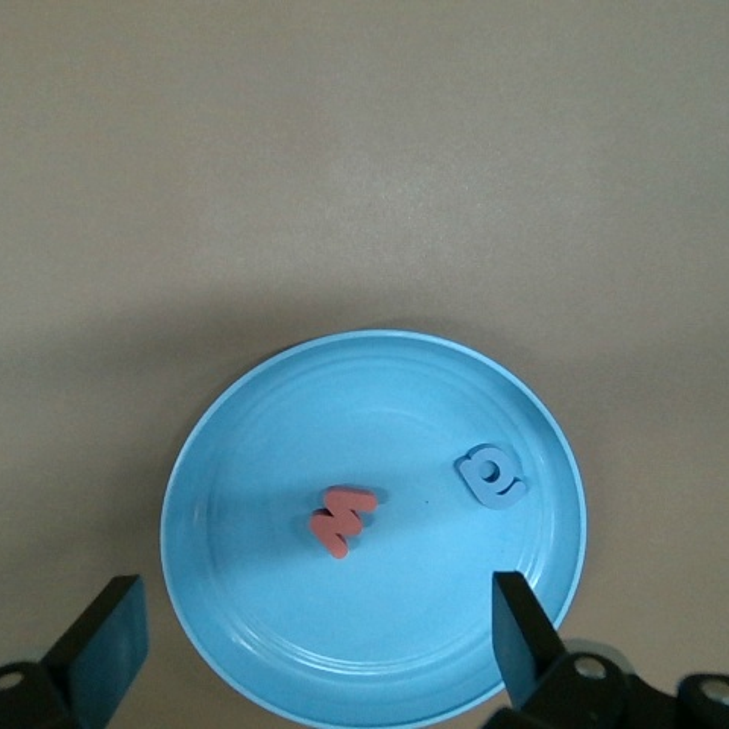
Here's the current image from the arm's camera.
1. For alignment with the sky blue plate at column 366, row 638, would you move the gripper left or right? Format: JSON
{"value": "right"}
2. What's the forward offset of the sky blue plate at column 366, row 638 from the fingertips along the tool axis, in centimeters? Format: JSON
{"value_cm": 12.3}
